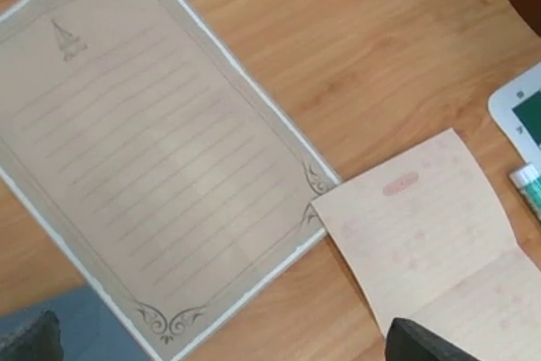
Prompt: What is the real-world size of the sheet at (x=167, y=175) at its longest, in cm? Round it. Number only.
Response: 25

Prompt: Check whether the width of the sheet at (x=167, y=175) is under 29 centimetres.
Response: yes

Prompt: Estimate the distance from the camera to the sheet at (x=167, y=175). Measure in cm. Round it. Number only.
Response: 41

